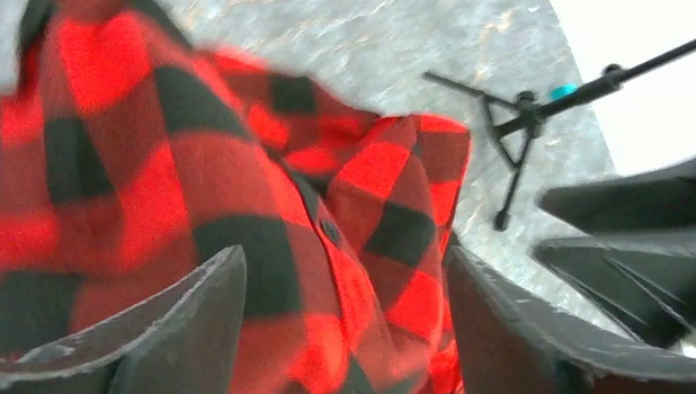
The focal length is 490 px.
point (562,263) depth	25.3 centimetres
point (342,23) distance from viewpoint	48.6 centimetres
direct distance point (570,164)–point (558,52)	17.0 centimetres
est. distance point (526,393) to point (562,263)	18.6 centimetres
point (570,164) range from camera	64.4 centimetres
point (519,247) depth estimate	55.4 centimetres
